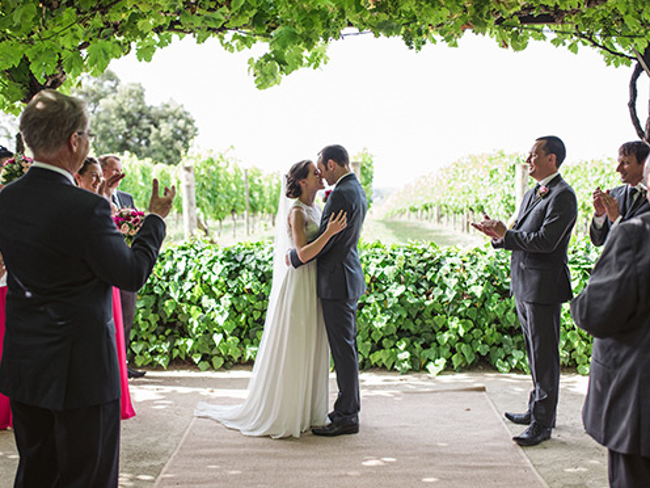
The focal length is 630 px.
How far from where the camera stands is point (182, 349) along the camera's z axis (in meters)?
6.41

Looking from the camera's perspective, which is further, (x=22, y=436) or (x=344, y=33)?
(x=344, y=33)

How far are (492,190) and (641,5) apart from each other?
584 inches

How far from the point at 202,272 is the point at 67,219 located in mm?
4190

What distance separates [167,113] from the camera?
47020mm

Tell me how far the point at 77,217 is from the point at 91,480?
994 millimetres

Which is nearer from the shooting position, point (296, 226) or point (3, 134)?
point (296, 226)

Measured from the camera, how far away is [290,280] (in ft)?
15.4

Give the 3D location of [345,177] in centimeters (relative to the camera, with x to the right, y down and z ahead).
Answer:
(15, -48, 460)

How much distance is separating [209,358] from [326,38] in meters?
3.52

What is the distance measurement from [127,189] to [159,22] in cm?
1673

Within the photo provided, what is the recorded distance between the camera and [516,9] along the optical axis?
172 inches

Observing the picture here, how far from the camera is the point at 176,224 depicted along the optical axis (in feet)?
86.0

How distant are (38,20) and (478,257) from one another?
4.37 meters

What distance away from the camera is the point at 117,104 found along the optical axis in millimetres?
46602

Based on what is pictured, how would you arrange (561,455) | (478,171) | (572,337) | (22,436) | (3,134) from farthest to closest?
(3,134) > (478,171) > (572,337) > (561,455) > (22,436)

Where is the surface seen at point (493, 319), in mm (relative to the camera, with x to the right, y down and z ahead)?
(1643, 735, 6215)

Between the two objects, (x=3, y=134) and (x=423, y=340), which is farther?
(x=3, y=134)

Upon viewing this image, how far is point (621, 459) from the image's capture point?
8.32ft

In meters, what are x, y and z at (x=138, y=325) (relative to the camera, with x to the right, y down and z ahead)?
(-1.88, 0.83, 6.38)

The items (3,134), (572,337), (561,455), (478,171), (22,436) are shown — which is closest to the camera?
(22,436)

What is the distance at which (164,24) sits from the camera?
450 centimetres

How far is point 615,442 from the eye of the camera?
2481 millimetres
